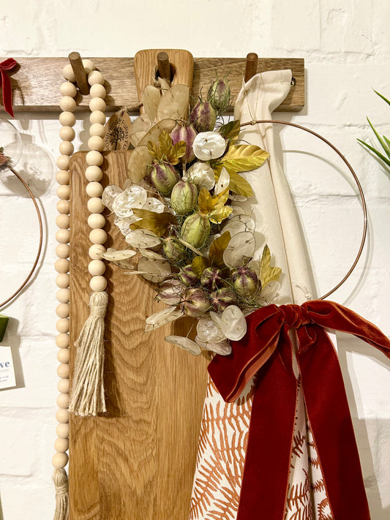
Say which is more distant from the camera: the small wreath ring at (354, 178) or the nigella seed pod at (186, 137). The small wreath ring.
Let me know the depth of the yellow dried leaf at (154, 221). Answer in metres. Somewhere near 0.54 metres.
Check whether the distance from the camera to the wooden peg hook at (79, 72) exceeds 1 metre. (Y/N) N
